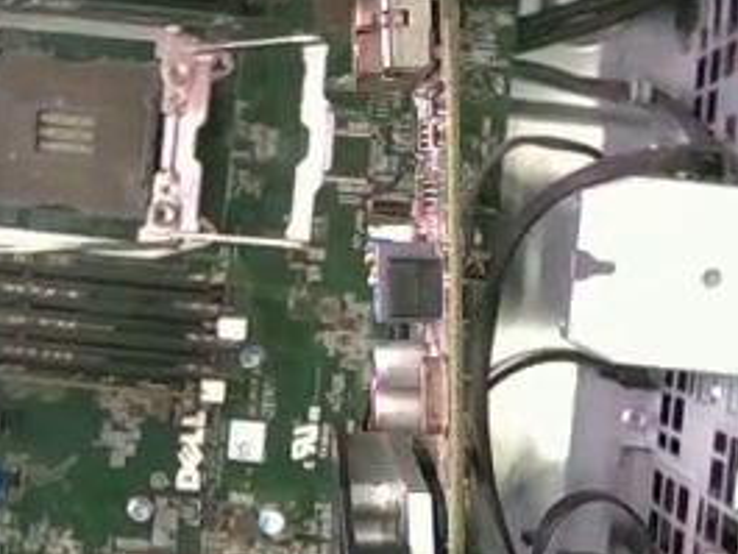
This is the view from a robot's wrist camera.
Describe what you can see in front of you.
I see a green circuit board with a square chip socket and its metal latch frame open at the upper left, and a row of dark slots below it. Metal connectors line the board's right edge. Beyond that are black cables, a white panel and a perforated metal surface.

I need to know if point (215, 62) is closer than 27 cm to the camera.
No

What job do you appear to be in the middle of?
It looks like work on taking apart or assembling a computer, though the exact step isn't clear.

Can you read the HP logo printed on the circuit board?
The logo says DELL, not HP.

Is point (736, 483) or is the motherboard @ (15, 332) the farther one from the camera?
The motherboard @ (15, 332)

